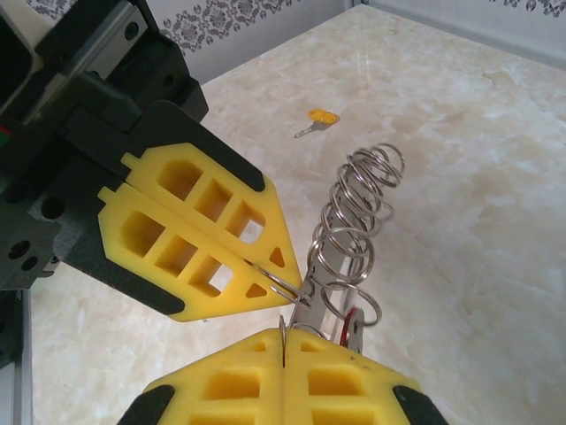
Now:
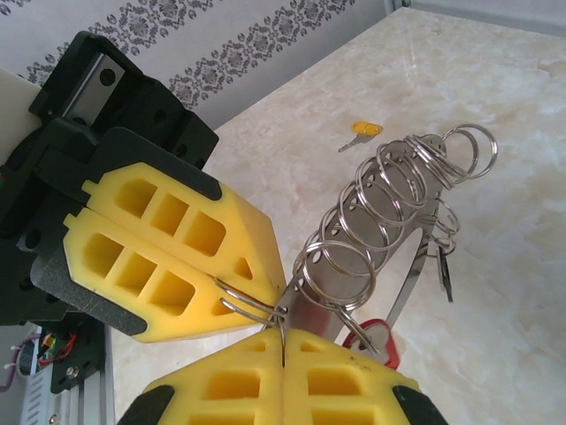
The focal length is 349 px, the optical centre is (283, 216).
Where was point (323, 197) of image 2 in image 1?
[277, 182]
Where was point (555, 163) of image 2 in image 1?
[496, 163]
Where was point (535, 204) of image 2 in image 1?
[478, 199]
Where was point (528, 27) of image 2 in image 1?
[474, 38]
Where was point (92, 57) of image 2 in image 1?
moved
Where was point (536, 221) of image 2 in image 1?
[479, 215]
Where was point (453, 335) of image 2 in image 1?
[403, 319]
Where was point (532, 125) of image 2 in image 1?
[477, 126]
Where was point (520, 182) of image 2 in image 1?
[466, 178]
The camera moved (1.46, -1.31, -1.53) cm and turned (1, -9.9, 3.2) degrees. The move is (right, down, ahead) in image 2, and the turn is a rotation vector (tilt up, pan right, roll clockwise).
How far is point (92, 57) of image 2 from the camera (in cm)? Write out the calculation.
Same point in image 1: it moved, so can't triangulate
Depth by eye ≈ 11.8 cm
